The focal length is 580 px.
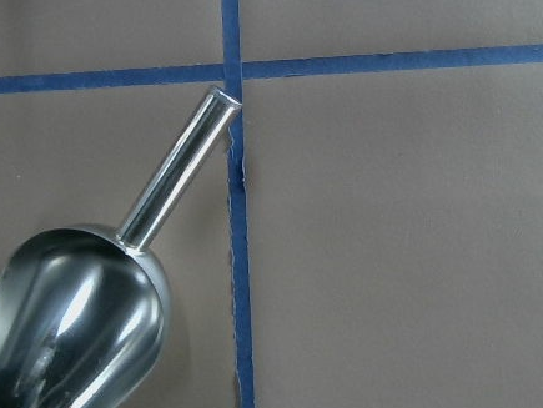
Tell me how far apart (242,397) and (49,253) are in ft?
0.458

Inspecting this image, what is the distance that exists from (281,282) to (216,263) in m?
0.040

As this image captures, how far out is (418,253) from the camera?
0.336 metres

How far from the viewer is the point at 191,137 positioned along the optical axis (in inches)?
11.42

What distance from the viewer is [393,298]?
33.8 cm

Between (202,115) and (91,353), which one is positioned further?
(91,353)

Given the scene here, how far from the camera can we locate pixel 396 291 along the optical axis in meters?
0.338

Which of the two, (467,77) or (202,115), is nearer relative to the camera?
(202,115)

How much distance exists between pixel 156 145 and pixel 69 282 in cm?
9.4

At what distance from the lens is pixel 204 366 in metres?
0.349

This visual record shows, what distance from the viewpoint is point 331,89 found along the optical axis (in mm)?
338

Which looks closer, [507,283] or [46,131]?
[507,283]

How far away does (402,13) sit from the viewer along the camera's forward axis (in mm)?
332

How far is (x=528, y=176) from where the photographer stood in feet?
1.080

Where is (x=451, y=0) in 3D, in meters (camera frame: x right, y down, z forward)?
(0.104, -0.118, 0.330)

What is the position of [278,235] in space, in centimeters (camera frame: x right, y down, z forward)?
(0.4, 1.9, 34.3)

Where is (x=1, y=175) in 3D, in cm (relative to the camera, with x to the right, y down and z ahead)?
(-16.5, -1.8, 35.7)

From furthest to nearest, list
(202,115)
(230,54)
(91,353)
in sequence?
1. (230,54)
2. (91,353)
3. (202,115)

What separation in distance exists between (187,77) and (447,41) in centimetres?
15.4

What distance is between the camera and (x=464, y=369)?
13.21 inches

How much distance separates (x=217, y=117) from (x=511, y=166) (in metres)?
0.172

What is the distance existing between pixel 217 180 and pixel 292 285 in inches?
3.02

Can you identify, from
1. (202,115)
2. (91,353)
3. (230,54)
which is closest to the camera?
(202,115)
